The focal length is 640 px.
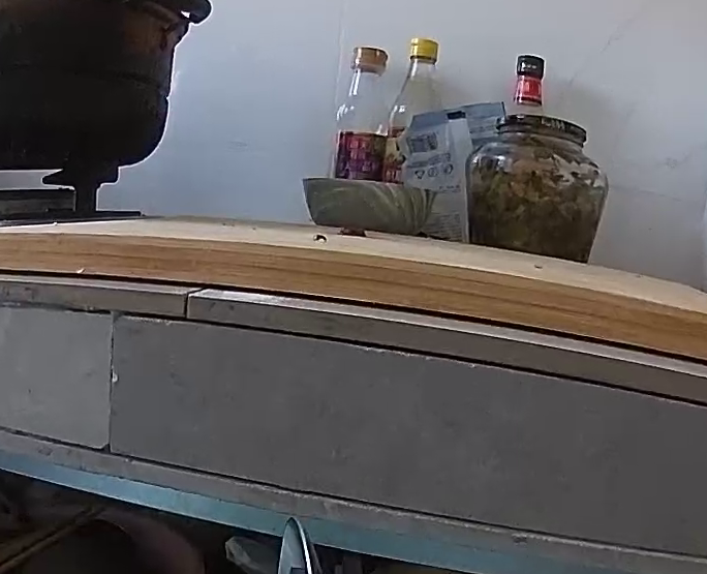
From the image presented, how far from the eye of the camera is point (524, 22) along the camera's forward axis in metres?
0.731

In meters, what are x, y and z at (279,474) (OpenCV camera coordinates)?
(-0.027, 0.068, 0.223)

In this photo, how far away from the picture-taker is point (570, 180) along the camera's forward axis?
0.524m

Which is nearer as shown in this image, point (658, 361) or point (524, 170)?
point (658, 361)

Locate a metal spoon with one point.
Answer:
(291, 551)

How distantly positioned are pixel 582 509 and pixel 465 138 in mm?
496

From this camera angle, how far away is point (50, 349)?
24.2 centimetres

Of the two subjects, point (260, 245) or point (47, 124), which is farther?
point (47, 124)

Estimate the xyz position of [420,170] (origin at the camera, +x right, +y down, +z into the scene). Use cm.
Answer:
(6.8, -12.2, 64.9)

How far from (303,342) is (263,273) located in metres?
0.033

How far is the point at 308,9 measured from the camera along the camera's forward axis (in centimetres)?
78.7

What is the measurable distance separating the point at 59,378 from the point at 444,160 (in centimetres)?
48.4

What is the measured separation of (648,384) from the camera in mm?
196

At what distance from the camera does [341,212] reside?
1.835 ft

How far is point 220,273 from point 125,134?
0.368 metres

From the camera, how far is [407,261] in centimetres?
22.9

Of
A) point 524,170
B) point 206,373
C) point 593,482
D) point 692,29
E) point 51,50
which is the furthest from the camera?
point 692,29

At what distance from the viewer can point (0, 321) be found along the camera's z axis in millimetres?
246
